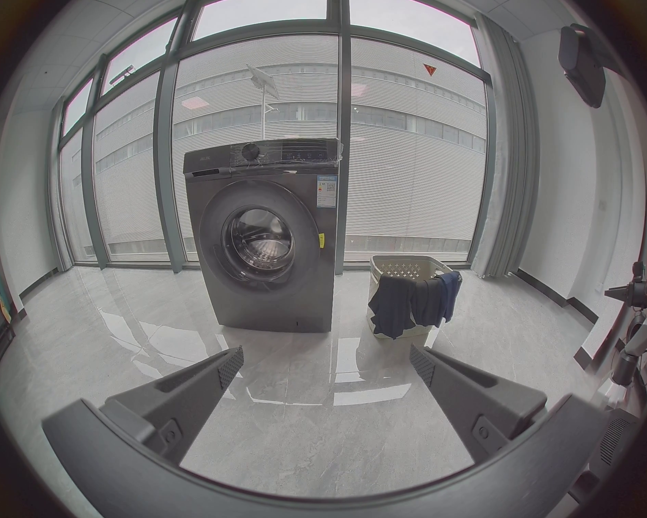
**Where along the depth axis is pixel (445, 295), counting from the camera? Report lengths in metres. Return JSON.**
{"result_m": 0.644}

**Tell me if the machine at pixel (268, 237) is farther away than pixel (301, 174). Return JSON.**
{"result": true}

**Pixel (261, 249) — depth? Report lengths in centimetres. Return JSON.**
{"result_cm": 71.8}

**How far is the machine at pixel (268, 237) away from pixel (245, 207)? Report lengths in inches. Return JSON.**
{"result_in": 5.8}

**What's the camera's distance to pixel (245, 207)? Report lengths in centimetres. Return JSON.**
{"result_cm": 60.1}

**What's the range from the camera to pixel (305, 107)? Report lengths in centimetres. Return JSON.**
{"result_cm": 104.8}

